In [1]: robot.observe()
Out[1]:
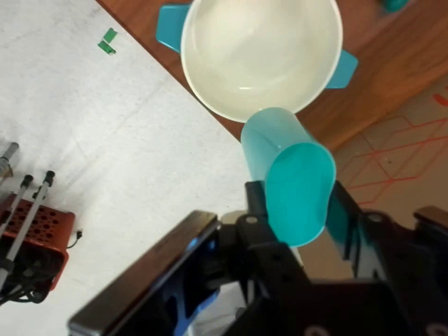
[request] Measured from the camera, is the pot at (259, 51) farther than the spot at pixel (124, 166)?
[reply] no
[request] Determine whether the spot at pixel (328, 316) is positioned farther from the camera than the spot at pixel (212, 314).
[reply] no
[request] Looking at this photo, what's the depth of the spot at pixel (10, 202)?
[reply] ~1.3 m
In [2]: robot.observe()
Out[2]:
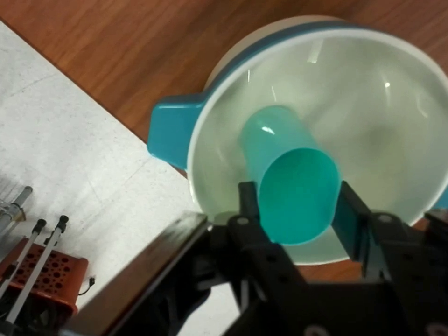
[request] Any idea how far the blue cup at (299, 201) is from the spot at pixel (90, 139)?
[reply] ~1.1 m
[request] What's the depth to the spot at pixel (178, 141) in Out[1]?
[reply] ~1.3 m
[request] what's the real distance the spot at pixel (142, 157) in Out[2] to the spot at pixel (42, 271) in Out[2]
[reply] ~0.6 m
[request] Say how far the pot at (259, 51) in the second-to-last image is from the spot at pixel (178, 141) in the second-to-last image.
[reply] ~1.0 m
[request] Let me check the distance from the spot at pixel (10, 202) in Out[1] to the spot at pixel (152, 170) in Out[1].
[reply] ~0.5 m
